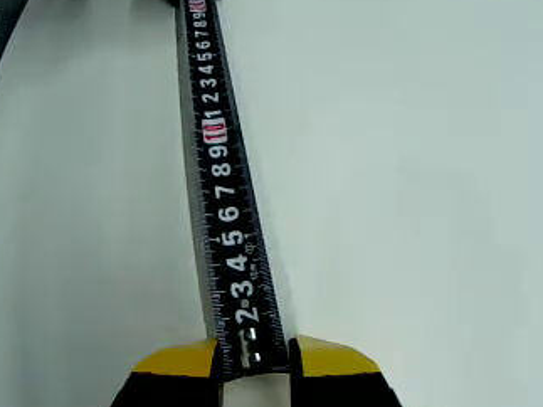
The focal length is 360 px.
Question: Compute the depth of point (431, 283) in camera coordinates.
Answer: Maybe 14 cm.

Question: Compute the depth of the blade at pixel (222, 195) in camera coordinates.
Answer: Maybe 14 cm.

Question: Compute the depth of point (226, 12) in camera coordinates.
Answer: Maybe 21 cm.

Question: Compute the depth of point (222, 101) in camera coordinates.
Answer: Maybe 16 cm.

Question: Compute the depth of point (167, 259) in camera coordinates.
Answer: Maybe 15 cm.

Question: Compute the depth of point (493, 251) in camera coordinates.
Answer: Maybe 15 cm.

